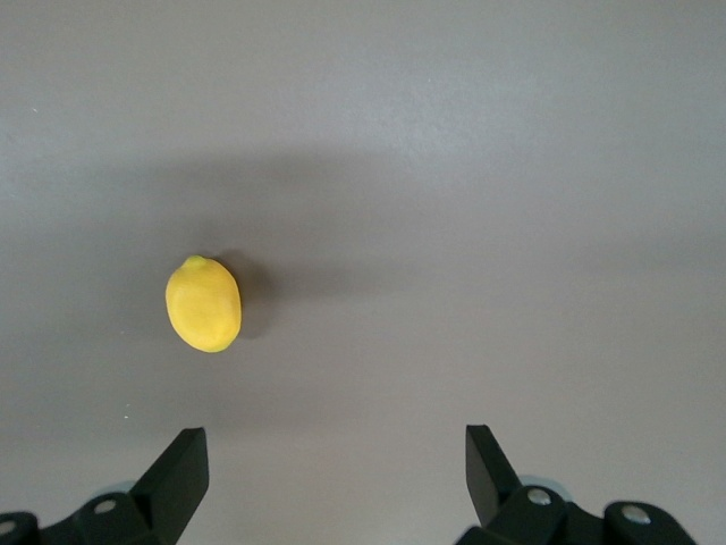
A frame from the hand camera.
How far must the arm move sideways so the gripper is aligned with the lemon (mm)? Use signs: + is right.
-127
wrist view, how much up or down to line the jaws with the lemon (mm)? Positive means up.
20
Measured only along the gripper's pointing direction, how far away from the fingertips is the lemon (mm)?
216
